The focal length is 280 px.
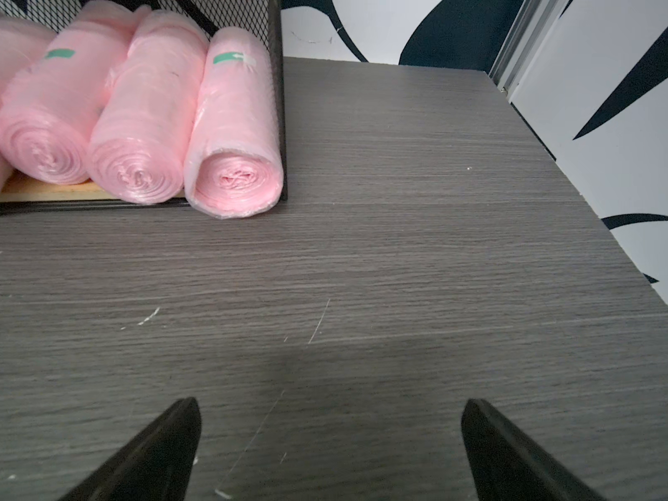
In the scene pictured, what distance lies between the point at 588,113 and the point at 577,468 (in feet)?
1.135

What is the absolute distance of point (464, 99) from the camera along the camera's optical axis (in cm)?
32.7

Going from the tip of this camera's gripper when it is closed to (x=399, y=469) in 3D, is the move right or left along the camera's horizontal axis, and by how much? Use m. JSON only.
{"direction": "right", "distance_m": 0.027}

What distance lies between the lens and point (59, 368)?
0.432 feet

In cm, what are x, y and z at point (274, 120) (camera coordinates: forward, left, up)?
(18.0, 3.8, 7.7)

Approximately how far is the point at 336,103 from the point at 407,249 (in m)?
0.183

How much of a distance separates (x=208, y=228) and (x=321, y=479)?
146 millimetres

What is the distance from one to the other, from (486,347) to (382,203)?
11.3 cm

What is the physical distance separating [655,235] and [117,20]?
0.474 m

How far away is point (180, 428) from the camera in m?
0.079

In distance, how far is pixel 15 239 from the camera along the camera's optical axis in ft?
0.553

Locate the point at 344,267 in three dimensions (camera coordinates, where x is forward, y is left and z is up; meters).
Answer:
(0.177, -0.007, -0.010)

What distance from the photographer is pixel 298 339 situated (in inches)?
5.86

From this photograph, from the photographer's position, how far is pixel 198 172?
15.0 cm

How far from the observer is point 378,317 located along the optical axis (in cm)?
16.0

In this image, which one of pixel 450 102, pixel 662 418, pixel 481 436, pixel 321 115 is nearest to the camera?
pixel 481 436

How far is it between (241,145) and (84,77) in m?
0.114

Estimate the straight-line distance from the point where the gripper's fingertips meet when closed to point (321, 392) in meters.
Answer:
0.043

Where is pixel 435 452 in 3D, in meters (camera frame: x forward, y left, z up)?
(0.125, -0.046, -0.085)

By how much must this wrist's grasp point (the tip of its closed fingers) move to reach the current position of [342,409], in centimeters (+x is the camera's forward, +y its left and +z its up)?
(3.7, -0.3, -1.8)

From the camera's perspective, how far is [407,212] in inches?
8.33

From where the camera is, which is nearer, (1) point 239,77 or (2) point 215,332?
(2) point 215,332

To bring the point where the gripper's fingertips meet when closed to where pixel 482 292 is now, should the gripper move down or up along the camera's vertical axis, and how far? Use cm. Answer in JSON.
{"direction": "up", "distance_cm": 2.7}

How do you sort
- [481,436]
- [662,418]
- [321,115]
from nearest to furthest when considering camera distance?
[481,436], [662,418], [321,115]

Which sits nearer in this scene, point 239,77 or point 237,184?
point 237,184

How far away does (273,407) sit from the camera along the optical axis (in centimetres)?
13.0

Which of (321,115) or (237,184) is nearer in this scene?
(237,184)
